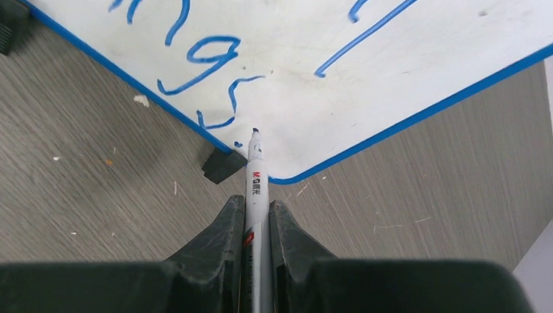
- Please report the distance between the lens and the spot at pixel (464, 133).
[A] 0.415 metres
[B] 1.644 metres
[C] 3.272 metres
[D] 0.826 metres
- A
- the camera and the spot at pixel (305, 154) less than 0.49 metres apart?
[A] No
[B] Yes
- B
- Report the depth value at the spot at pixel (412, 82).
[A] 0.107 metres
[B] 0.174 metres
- B
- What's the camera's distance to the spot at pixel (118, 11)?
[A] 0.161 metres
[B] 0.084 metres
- A
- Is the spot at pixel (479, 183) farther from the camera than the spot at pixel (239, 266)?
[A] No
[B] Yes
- B
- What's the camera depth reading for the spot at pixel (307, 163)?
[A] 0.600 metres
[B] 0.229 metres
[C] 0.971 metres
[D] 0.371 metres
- B
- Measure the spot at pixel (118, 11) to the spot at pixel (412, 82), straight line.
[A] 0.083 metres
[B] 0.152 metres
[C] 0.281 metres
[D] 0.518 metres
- B
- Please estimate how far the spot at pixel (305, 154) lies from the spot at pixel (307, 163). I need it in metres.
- 0.009 metres
